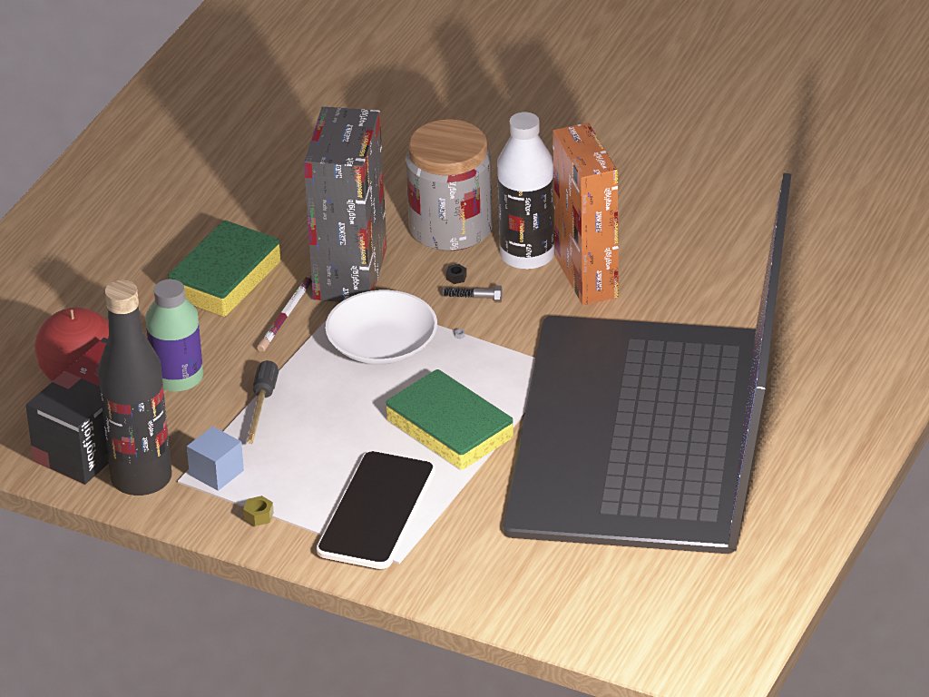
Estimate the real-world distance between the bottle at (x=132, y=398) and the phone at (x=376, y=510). 26 cm
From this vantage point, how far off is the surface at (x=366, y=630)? 480 cm
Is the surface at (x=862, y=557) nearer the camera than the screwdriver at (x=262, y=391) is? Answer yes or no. no
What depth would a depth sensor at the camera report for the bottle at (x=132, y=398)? 364 cm
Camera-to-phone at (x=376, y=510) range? 368 cm
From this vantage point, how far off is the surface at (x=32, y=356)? 389 cm
